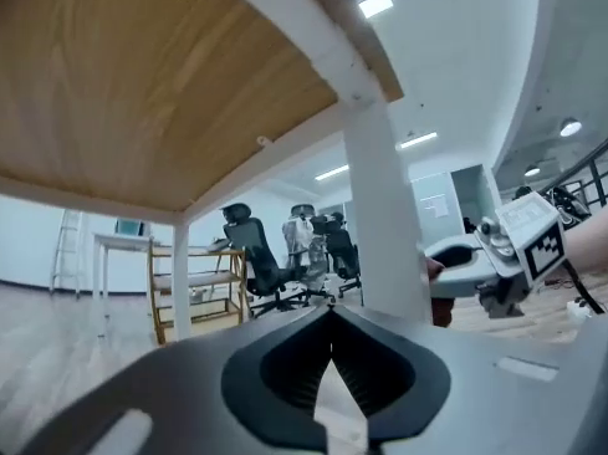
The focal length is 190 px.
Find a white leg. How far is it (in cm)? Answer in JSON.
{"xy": [389, 255], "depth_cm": 15.2}
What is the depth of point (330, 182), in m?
6.422
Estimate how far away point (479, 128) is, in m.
3.894
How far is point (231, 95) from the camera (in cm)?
19.3
